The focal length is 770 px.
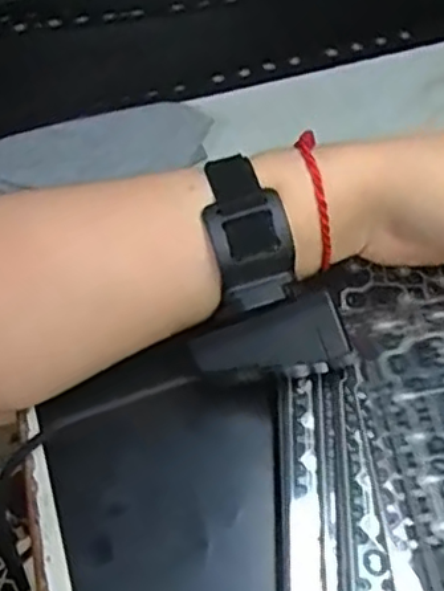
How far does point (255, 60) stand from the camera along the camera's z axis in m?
0.541

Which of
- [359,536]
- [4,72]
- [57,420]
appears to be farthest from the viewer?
[4,72]

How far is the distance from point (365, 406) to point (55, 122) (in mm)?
283

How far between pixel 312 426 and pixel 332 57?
0.314 meters

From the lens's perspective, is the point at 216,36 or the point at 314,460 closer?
the point at 314,460

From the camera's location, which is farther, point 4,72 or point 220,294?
point 4,72

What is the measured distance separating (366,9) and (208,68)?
0.132 metres

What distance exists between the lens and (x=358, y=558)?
0.320 metres

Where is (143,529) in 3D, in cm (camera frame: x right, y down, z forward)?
(-3.5, 10.2, 34.4)

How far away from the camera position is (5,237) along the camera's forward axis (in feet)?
1.136

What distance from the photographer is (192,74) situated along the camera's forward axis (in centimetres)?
52.9

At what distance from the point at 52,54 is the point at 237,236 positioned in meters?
0.246

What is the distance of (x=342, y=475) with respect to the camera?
34.3 cm

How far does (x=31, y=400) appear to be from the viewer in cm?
37.3

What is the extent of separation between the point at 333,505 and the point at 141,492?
0.086 metres

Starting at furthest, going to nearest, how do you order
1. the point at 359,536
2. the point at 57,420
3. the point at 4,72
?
the point at 4,72 > the point at 57,420 > the point at 359,536

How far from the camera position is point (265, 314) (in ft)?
1.170

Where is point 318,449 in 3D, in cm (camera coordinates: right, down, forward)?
(4.2, 6.7, 35.1)

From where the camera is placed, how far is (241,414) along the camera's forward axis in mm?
375

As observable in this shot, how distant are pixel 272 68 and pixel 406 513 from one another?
0.336 metres

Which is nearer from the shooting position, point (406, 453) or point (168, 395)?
point (406, 453)

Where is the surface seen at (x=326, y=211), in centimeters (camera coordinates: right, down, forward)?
(4.7, -3.9, 35.2)

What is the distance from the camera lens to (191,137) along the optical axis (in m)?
0.500
